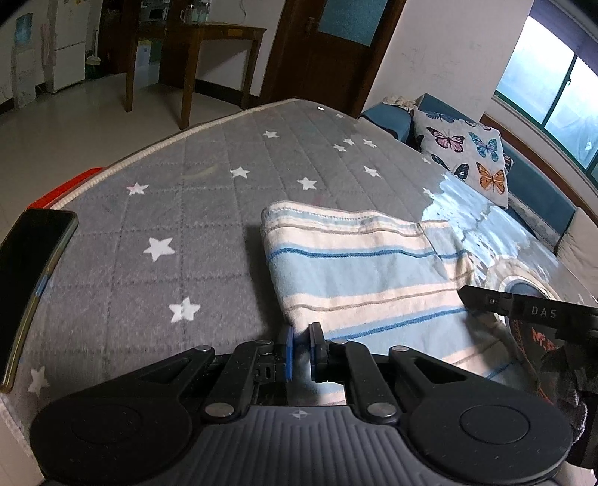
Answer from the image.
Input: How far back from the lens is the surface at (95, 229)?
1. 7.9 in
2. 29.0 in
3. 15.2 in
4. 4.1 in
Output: 1
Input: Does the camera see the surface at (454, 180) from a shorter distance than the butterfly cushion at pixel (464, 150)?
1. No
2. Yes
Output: 2
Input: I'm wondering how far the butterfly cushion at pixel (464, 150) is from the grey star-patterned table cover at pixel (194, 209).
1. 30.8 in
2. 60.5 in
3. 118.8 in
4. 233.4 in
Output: 2
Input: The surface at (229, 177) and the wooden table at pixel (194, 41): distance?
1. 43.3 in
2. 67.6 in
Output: 2
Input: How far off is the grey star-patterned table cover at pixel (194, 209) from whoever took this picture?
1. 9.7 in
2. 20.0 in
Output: 1
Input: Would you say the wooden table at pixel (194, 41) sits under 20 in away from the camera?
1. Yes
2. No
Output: 2
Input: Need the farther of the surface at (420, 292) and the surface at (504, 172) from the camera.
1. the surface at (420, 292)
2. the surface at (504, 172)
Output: 2
